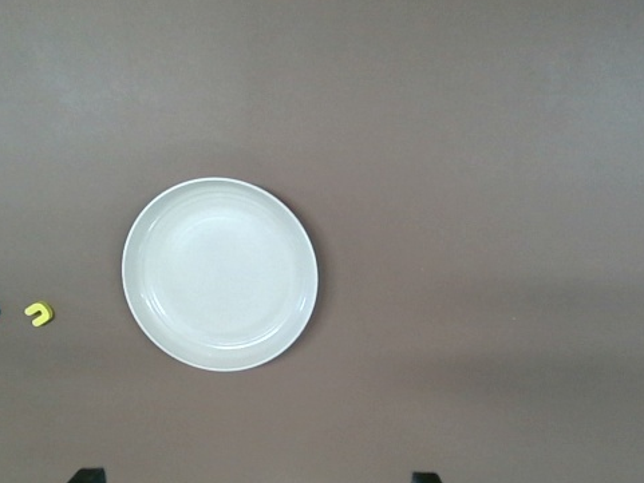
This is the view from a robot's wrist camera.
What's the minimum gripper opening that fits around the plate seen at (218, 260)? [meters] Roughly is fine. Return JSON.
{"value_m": 0.20}
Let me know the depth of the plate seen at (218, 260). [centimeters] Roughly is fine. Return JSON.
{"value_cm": 54}
